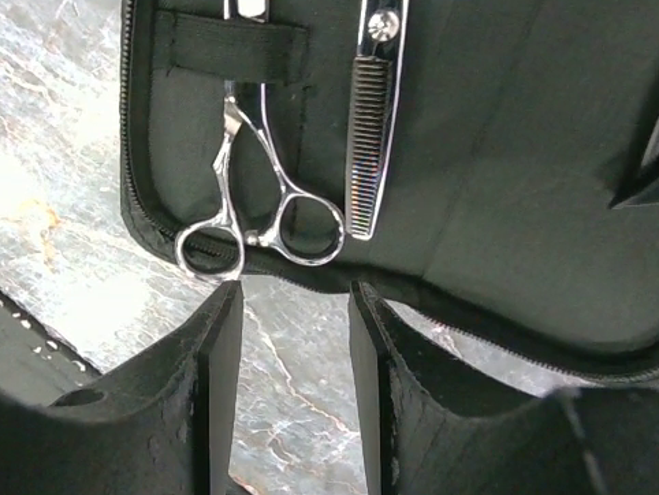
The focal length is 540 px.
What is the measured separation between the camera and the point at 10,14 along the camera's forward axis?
0.448ft

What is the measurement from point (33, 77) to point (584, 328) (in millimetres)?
212

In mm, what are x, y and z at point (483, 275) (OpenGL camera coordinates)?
(56, -10, -199)

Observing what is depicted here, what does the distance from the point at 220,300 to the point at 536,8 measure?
0.11m

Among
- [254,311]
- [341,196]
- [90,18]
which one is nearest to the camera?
[90,18]

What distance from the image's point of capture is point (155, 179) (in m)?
0.17

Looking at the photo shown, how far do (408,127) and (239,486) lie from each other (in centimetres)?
22.2

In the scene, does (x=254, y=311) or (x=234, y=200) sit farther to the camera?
(x=254, y=311)

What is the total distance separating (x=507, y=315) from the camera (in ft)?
0.69

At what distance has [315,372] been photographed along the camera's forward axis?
0.787ft

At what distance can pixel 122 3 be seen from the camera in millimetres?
136

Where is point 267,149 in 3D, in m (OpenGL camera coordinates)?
(-0.019, 0.030, -0.162)

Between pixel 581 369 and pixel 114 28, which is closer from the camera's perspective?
pixel 114 28

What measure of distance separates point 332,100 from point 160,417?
11.7 cm

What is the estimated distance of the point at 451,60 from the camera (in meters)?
0.15

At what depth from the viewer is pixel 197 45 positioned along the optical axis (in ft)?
0.47

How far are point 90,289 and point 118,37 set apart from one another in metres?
0.10

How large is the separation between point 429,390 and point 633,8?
0.400ft

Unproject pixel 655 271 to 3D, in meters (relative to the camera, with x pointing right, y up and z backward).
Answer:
(0.115, -0.008, -0.193)

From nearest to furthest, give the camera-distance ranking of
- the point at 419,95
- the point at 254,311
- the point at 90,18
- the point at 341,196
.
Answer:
the point at 90,18 → the point at 419,95 → the point at 341,196 → the point at 254,311

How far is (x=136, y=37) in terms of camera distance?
0.461ft

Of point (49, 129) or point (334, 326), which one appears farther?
point (334, 326)

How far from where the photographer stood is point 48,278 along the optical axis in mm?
193
